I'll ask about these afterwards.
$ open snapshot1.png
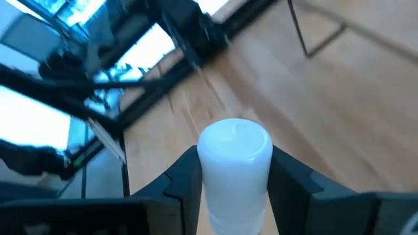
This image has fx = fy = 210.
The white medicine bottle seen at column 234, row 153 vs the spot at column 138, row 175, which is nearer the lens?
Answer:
white medicine bottle seen at column 234, row 153
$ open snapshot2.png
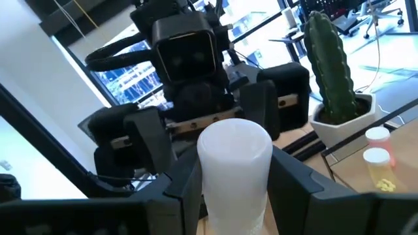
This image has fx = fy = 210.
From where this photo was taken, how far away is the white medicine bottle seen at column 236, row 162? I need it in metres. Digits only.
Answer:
0.08
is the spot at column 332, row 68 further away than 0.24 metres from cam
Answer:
yes
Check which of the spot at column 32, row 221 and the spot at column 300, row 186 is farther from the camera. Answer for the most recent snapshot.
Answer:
spot at column 300, row 186
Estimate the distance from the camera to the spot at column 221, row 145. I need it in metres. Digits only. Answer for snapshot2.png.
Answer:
0.09
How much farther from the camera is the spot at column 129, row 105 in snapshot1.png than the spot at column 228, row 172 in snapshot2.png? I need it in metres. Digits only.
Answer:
0.58
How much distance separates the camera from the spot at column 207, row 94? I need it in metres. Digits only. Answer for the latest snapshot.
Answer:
0.18
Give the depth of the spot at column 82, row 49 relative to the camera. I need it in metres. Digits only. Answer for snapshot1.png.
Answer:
2.07
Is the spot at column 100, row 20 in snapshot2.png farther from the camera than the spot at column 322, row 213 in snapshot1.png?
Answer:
yes
